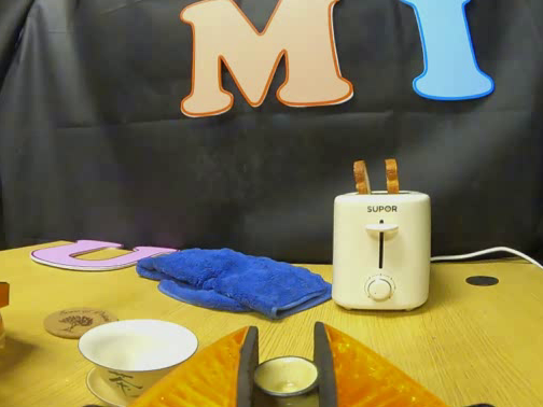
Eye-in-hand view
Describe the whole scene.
A light wooden table holds several household items, including a toaster, a folded cloth and a cup, in front of a black fabric backdrop. Large colourful letter cutouts hang on the backdrop, and another cutout lies on the table. Orange gripper fingers reach in from the bottom of the picture.
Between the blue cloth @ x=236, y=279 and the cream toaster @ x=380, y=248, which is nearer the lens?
The cream toaster is in front.
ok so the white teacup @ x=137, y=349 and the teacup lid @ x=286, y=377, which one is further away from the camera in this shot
It would be the white teacup.
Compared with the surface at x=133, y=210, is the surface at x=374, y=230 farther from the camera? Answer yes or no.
No.
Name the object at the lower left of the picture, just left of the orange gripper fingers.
It is a white cup with a wide, flared rim.
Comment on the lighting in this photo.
Bright and fairly even on the table.
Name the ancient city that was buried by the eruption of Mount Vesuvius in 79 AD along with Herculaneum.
The city was Pompeii.
